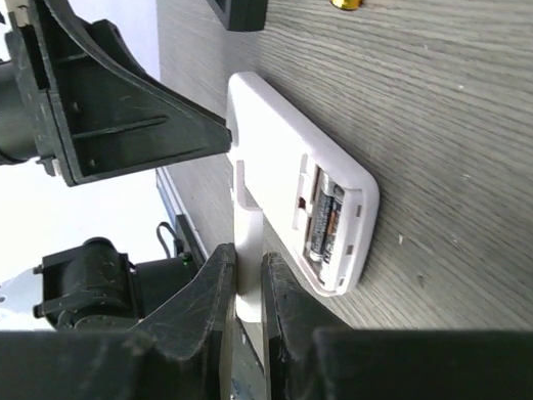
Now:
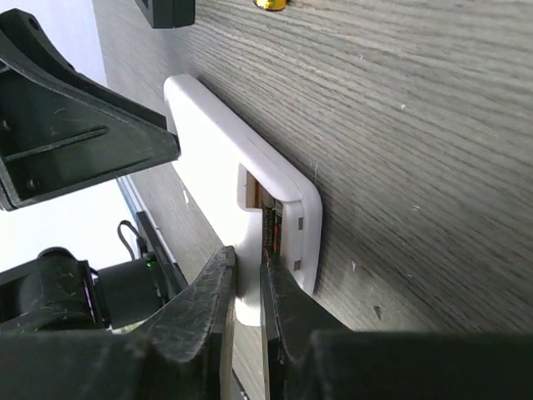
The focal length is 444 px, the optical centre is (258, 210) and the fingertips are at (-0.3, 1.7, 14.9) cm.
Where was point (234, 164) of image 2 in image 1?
[294, 148]
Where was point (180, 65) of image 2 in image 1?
[244, 68]
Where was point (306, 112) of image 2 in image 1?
[367, 100]
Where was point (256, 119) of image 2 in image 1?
[317, 112]
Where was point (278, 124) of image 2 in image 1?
[339, 115]
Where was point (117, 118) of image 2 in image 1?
[177, 108]
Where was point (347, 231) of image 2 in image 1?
[397, 207]
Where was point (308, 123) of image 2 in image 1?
[368, 110]
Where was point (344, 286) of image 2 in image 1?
[390, 262]
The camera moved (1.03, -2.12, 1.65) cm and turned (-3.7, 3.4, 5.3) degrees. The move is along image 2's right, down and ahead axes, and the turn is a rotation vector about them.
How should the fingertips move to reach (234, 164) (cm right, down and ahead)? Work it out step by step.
Same point in image 1: (294, 148)
Lens distortion: small
Without the rotation = (294, 148) rotated by (3.7, -3.4, -5.3) degrees = (261, 117)
Parallax in y = 117 - 164 = -47 px
Pixels from centre = 117 - 210 = -93 px
Depth = (focal length × move down - pixels from centre × move ahead) / parallax = (444 × (-2.12) - (-93) × 1.65) / (-47) = (-941.28 - (-153.45)) / (-47) = -787.83 / (-47) = 16.8 cm
Right of the camera = (x - centre x) × depth / focal length = (234 - 258) × 16.8 / 444 = -0.9 cm
Down from the camera = (y - centre y) × depth / focal length = (164 - 210) × 16.8 / 444 = -1.7 cm
Offset = (right, down, depth) - fingertips = (-0.9, -1.7, 16.8) - (-0.3, 1.7, 14.9) = (-0.6, -3.4, 1.9) cm
Between the fingers? no
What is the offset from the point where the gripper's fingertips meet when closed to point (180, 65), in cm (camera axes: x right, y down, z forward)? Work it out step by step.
Same point in image 1: (244, 68)
Lens distortion: small
Without the rotation = (244, 68) rotated by (3.7, -3.4, -5.3) degrees = (202, 38)
Parallax in y = 38 - 65 = -27 px
Pixels from centre = 38 - 210 = -172 px
Depth = (focal length × move down - pixels from centre × move ahead) / parallax = (444 × (-2.12) - (-172) × 1.65) / (-27) = (-941.28 - (-283.8)) / (-27) = -657.48 / (-27) = 24.4 cm
Right of the camera = (x - centre x) × depth / focal length = (180 - 258) × 24.4 / 444 = -4.3 cm
Down from the camera = (y - centre y) × depth / focal length = (65 - 210) × 24.4 / 444 = -8.0 cm
Offset = (right, down, depth) - fingertips = (-4.3, -8.0, 24.4) - (-0.3, 1.7, 14.9) = (-4.0, -9.7, 9.5) cm
Between the fingers? no
